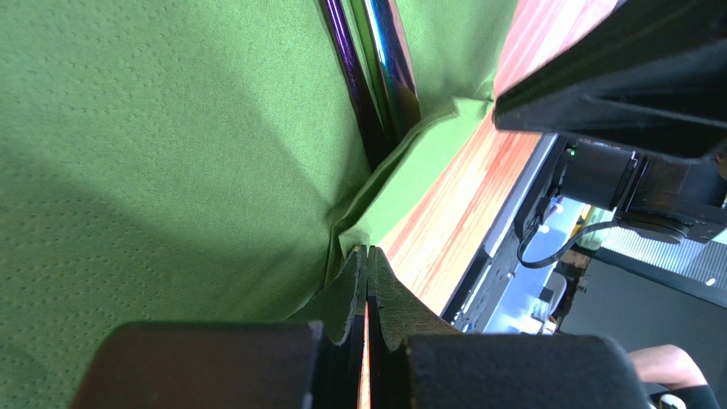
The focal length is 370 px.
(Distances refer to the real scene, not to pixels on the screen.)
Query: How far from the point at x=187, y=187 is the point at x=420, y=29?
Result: approx. 9.6 cm
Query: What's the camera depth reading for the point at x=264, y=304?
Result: approx. 11.8 cm
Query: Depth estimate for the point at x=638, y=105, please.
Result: approx. 13.5 cm
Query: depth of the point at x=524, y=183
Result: approx. 34.6 cm
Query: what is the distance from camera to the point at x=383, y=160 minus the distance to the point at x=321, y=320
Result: approx. 6.1 cm
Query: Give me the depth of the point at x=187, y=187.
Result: approx. 8.4 cm
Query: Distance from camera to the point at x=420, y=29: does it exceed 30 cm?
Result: no
